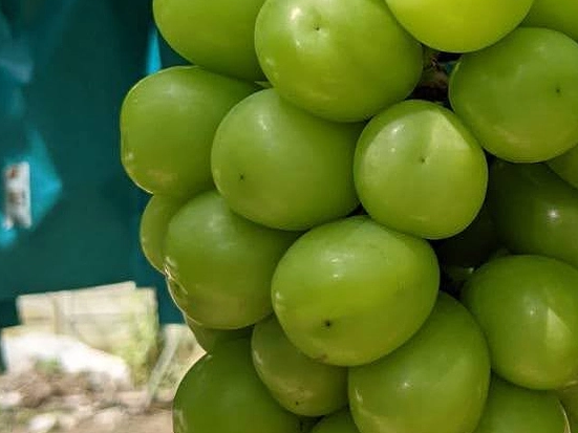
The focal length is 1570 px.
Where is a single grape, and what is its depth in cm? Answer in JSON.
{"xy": [354, 290], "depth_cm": 27.1}
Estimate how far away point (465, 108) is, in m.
0.28
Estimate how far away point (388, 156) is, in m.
0.27
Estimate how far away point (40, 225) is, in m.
0.39
